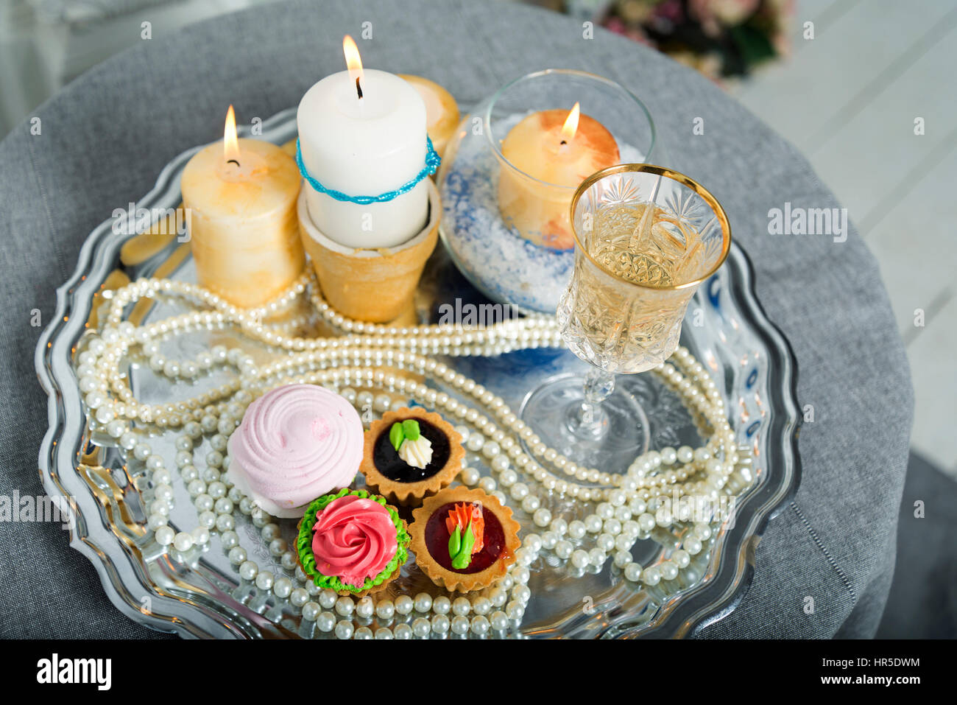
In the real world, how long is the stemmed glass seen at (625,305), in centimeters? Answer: About 15.0cm, I think.
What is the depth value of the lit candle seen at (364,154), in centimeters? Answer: Maybe 60.4cm.
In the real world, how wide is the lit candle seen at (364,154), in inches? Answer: I'd estimate 2.4in.
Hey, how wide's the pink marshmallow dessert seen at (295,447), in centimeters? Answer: I'd put it at 6.8cm.
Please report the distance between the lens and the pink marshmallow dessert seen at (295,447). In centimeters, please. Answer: Maybe 60.2cm.
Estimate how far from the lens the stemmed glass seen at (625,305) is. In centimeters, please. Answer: Estimated at 57.7cm.
